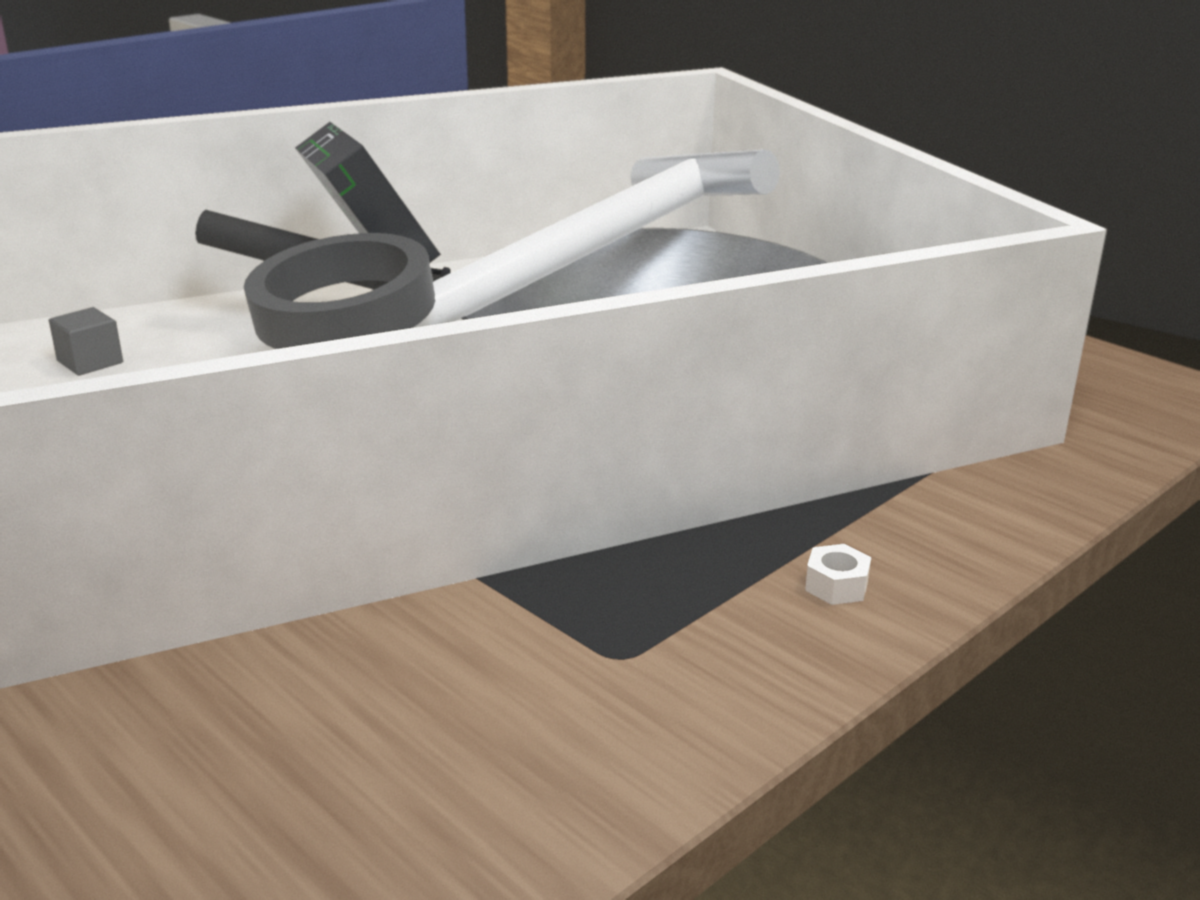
the hammer at [603, 225] z distance from camera - 0.779 meters
direct distance the block at [86, 340]–the hammer at [603, 225] - 0.309 meters
depth separation the nut at [837, 574] to the box at [360, 186] - 0.167 meters
nearest to cam (the surface at [985, 332]|the block at [86, 340]) - The surface at [985, 332]
the surface at [382, 372] depth - 0.523 meters
point-to-point distance the box at [360, 186]–the nut at [837, 574] - 0.354 meters
nearer item, the surface at [916, 153] vs the surface at [677, 812] - The surface at [677, 812]
the surface at [812, 90] distance to camera - 3.158 meters
